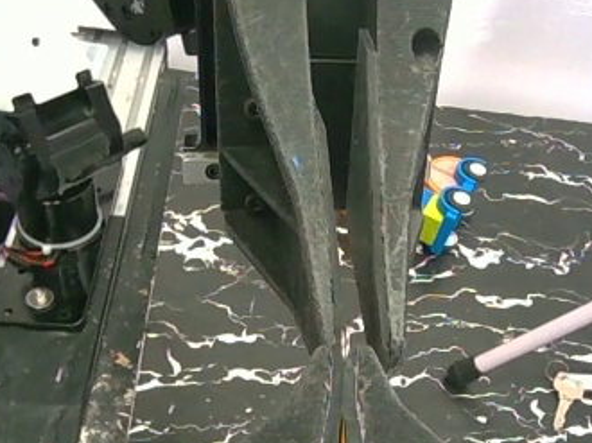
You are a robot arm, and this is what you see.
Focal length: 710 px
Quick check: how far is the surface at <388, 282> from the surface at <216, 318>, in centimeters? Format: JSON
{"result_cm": 41.4}
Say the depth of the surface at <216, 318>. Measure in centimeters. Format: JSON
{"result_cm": 56.1}
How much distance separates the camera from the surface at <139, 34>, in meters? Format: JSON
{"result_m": 0.312}
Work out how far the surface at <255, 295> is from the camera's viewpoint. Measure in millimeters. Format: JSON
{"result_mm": 582}
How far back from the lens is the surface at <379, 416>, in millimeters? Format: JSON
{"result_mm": 99}
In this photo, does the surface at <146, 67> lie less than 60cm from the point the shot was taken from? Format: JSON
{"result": false}
